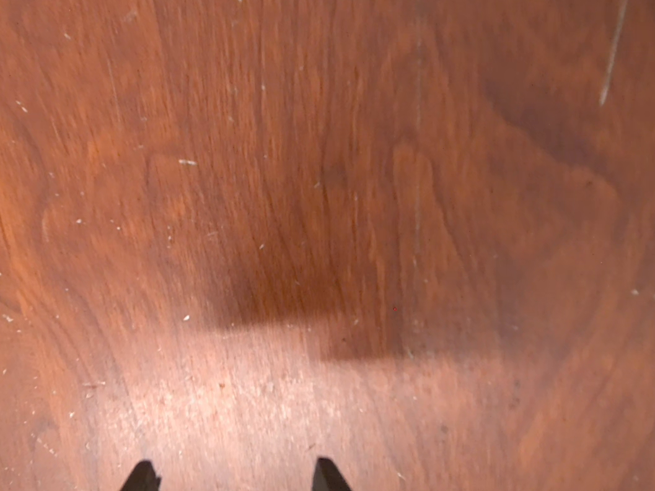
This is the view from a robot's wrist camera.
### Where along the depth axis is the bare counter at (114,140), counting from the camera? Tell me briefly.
Measured from the camera, the bare counter at (114,140) is 10.5 cm away.

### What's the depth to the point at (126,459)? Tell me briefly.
The point at (126,459) has a depth from the camera of 12.7 cm.

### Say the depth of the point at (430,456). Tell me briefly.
Measured from the camera, the point at (430,456) is 12.7 cm away.

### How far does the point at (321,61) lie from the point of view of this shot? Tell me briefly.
From the lens, the point at (321,61) is about 10.2 cm away.

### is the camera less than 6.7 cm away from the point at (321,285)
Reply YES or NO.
NO.

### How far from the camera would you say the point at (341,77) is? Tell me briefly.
The camera is separated from the point at (341,77) by 10.3 cm.

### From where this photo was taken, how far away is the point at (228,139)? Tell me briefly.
From the lens, the point at (228,139) is about 10.6 cm away.

